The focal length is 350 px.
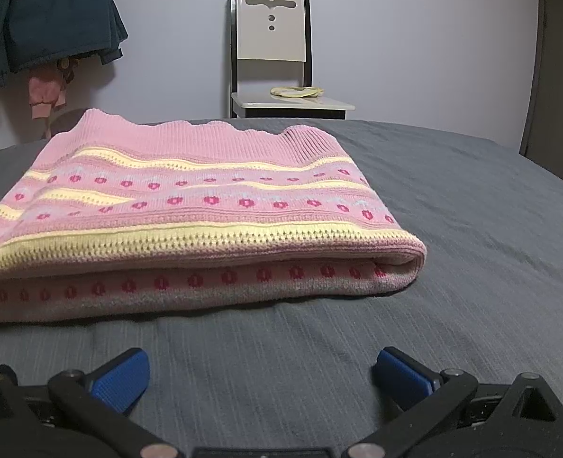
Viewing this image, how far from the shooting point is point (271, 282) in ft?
0.514

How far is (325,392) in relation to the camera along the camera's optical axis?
11.9 centimetres

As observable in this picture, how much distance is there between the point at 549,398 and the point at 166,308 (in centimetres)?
14.8

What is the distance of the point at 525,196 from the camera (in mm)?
347

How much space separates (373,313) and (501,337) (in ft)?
0.224

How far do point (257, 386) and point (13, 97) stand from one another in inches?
65.42

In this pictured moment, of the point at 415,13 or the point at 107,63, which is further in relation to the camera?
the point at 415,13

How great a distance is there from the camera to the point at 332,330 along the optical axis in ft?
0.483

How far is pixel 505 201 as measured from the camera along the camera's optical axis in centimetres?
31.6

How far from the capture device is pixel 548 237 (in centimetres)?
25.4

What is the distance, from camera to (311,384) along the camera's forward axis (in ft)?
0.399

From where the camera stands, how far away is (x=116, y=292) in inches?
5.55

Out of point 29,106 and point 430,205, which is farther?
point 29,106

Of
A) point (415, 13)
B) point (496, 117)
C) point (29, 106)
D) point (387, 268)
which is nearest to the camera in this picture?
point (387, 268)

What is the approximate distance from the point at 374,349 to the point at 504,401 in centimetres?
7.4

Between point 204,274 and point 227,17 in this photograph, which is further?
point 227,17

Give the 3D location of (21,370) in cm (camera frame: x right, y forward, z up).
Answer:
(-10.8, 10.9, -5.6)

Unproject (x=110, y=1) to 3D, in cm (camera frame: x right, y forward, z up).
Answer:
(-63.1, 104.3, 89.9)

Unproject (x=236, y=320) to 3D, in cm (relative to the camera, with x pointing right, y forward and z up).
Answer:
(-1.9, 15.0, -4.0)

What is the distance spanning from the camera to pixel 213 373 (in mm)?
123

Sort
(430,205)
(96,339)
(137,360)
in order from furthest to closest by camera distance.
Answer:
(430,205) → (96,339) → (137,360)

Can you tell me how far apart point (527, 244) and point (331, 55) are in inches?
64.05

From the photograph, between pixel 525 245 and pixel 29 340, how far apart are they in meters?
0.327
